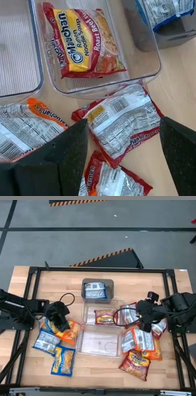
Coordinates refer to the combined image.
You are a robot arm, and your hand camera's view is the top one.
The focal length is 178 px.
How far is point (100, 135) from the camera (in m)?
0.29
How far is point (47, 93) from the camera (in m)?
0.32
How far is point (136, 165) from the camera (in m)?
0.33
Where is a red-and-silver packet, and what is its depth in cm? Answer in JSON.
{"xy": [123, 122], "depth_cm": 30.2}
